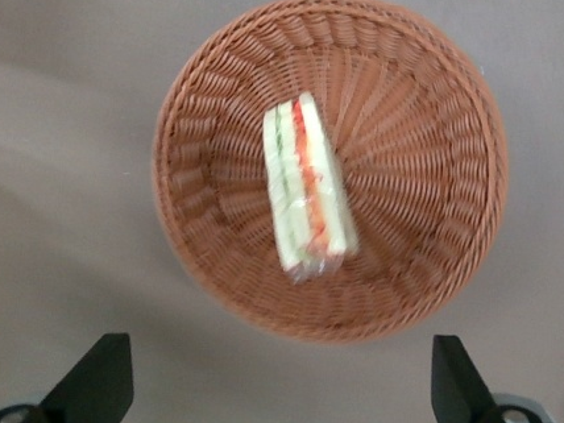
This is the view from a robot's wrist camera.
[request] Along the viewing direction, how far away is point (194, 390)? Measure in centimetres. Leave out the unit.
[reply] 55.1
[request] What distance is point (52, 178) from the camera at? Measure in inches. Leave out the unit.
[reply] 20.2
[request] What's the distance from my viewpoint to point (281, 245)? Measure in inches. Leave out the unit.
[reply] 14.4
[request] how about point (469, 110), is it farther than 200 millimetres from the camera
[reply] Yes
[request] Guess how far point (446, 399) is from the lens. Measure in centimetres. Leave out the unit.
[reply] 12.9
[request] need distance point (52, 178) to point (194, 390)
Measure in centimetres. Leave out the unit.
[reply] 25.8
